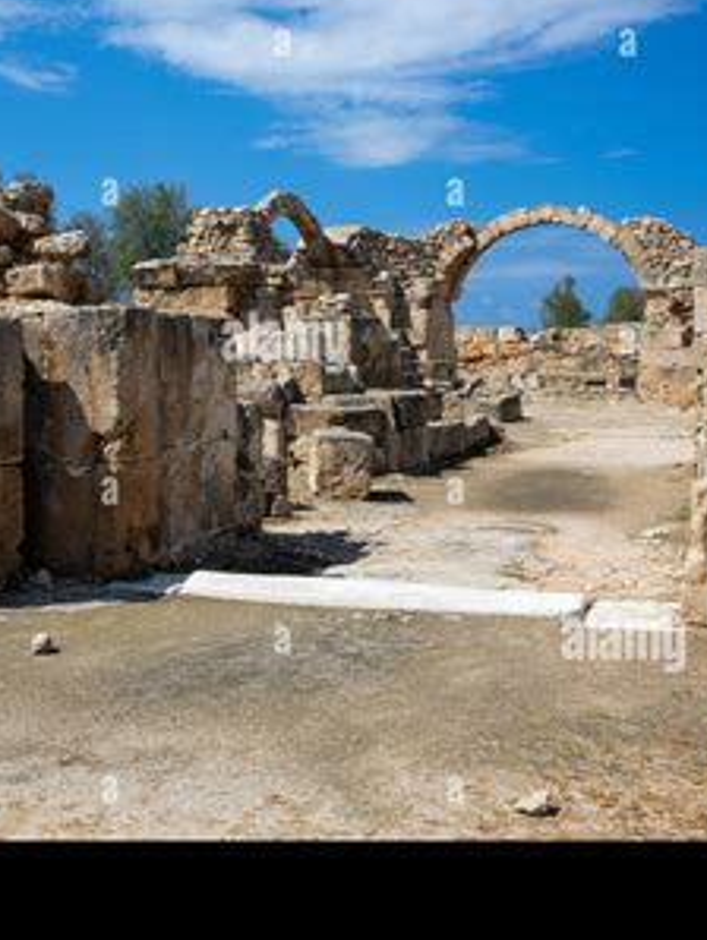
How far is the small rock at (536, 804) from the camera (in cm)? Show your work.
Opposite edges: (512, 806), (558, 802)
Real size ≈ 11.9 cm
Size in pixels = √((558 − 512)² + (806 − 802)²) = 46 px
Focal length ≈ 1190 px
Depth = focal length × real size / size in pixels = 1190 × 11.9 / 46 = 307.8 cm
